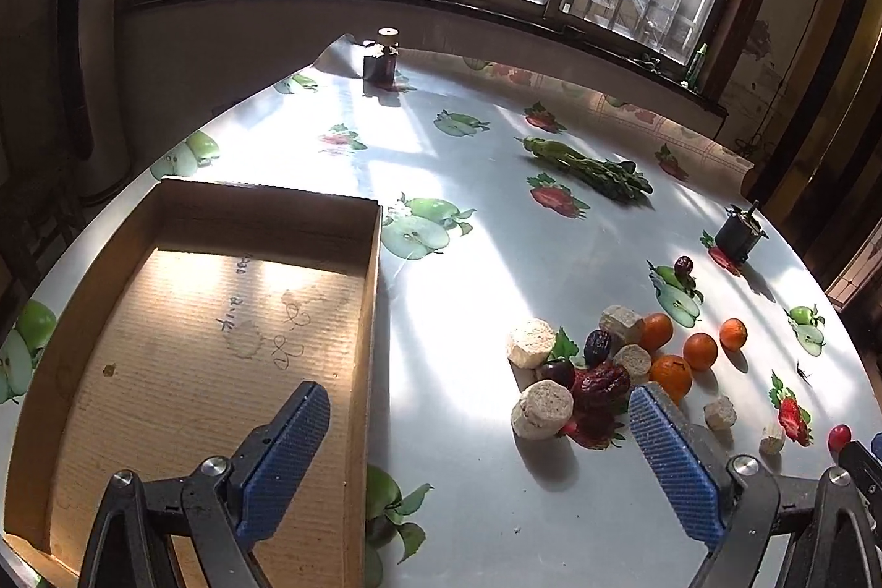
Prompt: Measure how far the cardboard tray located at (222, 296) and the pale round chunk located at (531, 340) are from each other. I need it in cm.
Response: Roughly 21.1 cm

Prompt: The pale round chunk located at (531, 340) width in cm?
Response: Roughly 2.9 cm

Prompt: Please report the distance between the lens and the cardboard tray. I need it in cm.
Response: Roughly 21.5 cm

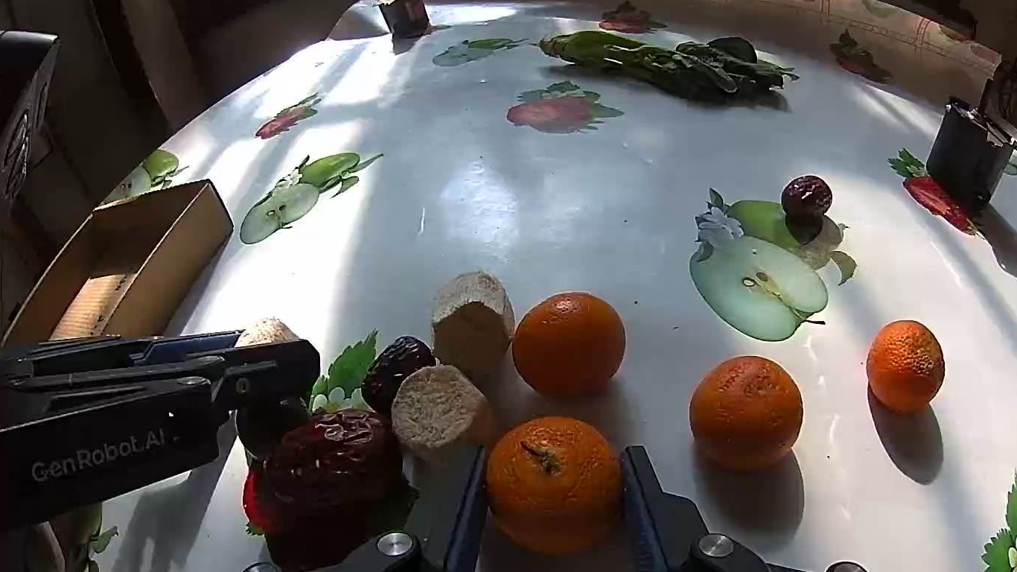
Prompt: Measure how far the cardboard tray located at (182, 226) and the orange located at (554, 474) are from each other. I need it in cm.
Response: Roughly 24.0 cm

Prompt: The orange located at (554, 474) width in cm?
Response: Roughly 3.3 cm

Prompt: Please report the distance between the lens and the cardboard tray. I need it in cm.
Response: Roughly 18.6 cm

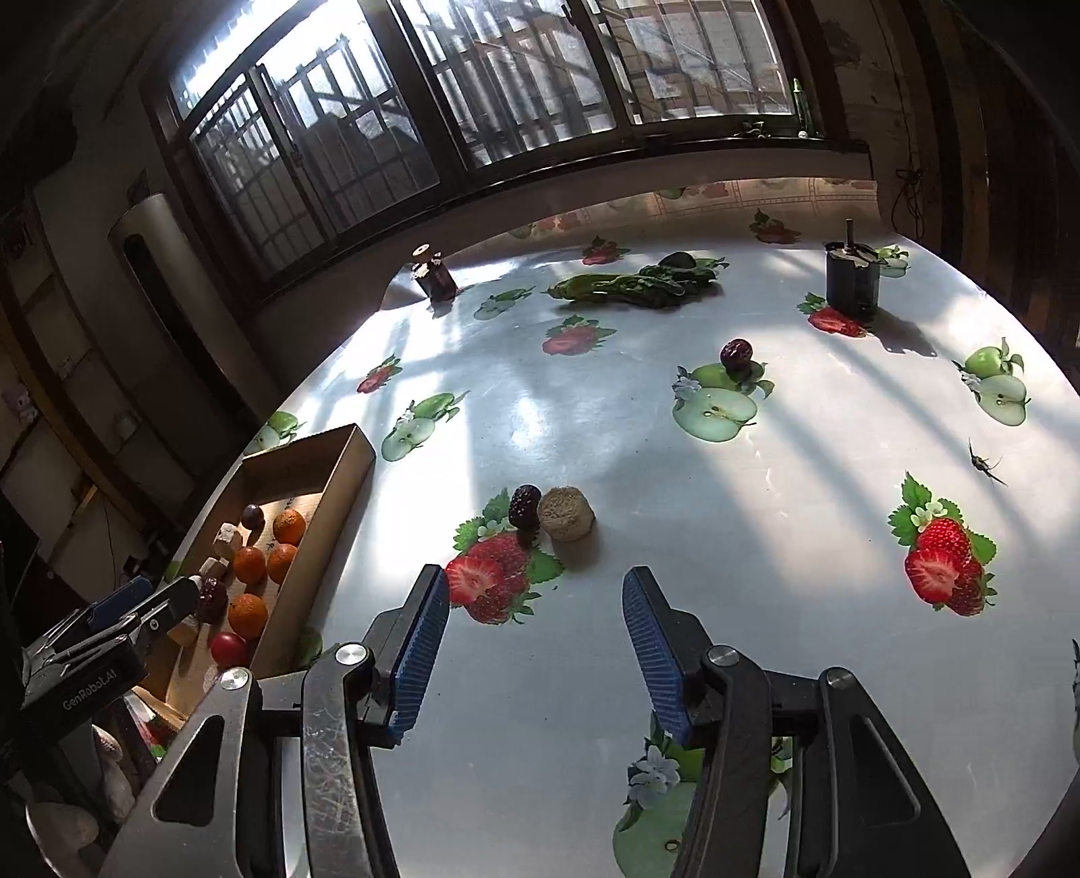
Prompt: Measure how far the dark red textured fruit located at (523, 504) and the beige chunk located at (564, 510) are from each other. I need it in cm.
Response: Roughly 3.0 cm

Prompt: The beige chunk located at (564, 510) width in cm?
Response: Roughly 2.8 cm

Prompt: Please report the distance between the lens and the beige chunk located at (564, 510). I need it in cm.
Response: Roughly 22.5 cm

